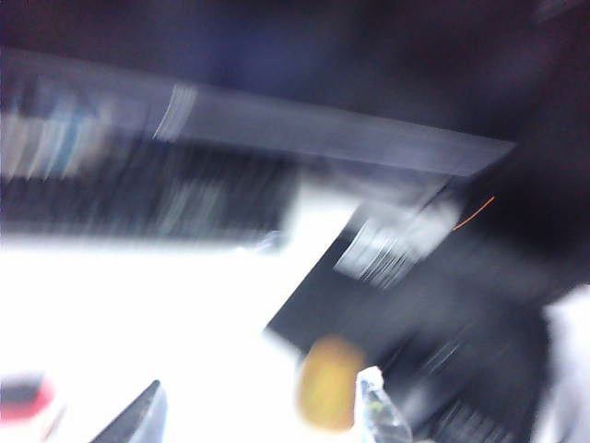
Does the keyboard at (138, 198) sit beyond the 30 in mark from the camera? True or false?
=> false
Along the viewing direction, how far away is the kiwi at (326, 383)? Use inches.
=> 12.5 in
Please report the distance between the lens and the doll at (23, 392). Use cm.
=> 30.0 cm
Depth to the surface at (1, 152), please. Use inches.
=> 16.4 in
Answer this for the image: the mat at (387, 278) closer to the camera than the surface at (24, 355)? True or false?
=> false
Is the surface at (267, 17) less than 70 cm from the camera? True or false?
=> true
